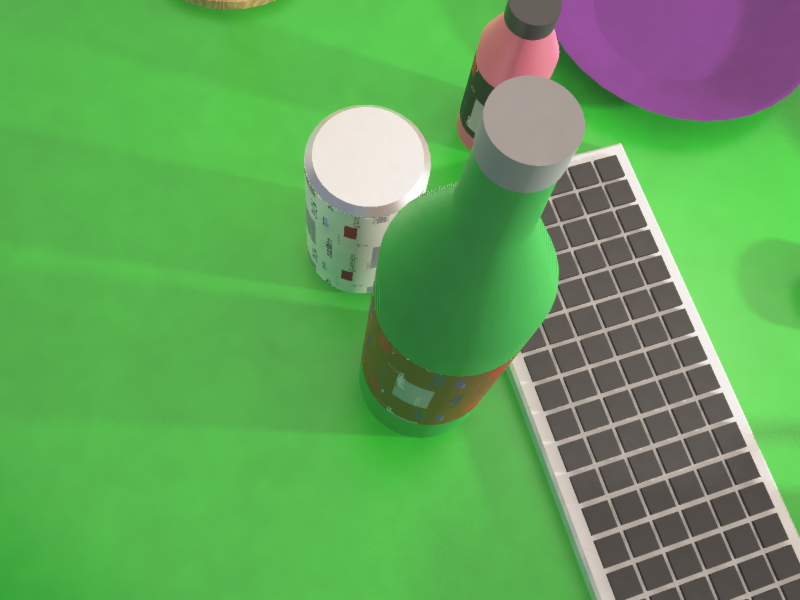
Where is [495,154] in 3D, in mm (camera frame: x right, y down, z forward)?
(28, -42, 246)

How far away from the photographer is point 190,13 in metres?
0.60

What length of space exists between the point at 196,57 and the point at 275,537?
12.92 inches

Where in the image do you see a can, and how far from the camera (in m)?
[359,189], 0.434 m

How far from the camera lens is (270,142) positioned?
1.887ft

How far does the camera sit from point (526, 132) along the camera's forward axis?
0.806 feet

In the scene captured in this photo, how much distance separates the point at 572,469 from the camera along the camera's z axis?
0.50 metres

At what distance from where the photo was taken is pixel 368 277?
0.52 meters

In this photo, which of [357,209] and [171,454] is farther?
[171,454]

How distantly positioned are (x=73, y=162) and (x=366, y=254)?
21.9cm

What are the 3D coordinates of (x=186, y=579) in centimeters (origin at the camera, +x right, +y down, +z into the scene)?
(-12.0, 15.7, 47.9)

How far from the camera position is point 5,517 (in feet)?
1.58

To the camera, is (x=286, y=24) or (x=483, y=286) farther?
(x=286, y=24)

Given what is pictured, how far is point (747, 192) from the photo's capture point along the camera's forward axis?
59.5cm

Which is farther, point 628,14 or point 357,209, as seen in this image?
point 628,14

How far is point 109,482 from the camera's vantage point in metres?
0.49

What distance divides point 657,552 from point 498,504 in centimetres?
9.4

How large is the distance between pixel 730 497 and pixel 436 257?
294 millimetres
